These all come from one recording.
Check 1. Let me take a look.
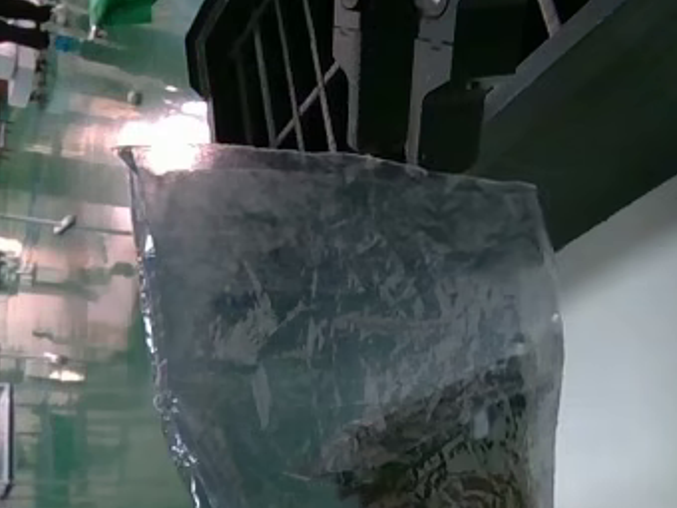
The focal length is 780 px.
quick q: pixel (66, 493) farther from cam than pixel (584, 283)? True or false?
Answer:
true
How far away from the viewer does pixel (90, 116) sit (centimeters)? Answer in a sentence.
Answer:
I'd say 480.1cm.
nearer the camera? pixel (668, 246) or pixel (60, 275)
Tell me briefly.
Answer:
Pixel (668, 246).
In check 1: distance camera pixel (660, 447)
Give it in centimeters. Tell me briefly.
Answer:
Somewhere near 46.5cm.
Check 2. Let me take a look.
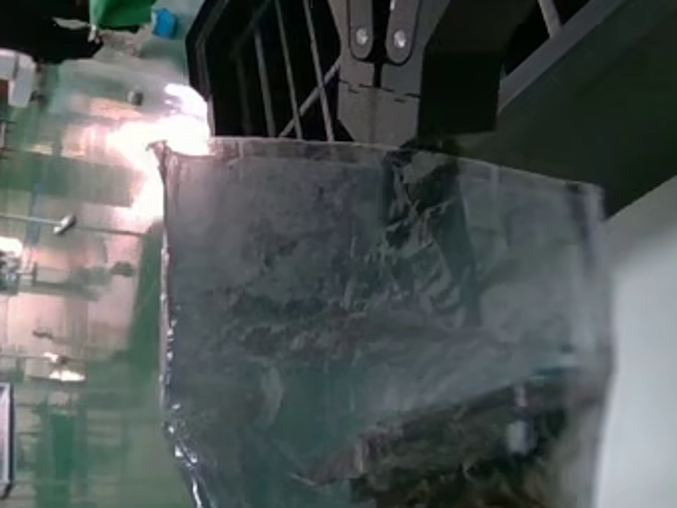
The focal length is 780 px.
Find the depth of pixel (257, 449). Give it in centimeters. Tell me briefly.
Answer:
Around 18.1cm.
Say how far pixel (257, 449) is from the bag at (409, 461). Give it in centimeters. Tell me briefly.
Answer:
3.8cm or so.
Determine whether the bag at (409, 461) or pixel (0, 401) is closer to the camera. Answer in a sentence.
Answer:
The bag at (409, 461) sits closer.
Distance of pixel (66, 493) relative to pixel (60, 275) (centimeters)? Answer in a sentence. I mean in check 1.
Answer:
That's roughly 144.4cm.
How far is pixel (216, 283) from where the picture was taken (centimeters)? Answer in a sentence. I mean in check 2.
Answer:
I'd say 19.3cm.
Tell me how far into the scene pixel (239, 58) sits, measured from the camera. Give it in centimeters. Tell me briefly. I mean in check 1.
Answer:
71.3cm from the camera.
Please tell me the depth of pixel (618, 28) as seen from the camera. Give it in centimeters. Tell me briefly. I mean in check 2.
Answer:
Around 34.8cm.
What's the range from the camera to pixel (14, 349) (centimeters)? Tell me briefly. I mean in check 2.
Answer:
Depth: 627.0cm.
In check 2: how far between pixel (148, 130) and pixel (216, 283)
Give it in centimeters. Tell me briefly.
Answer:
About 377.5cm apart.
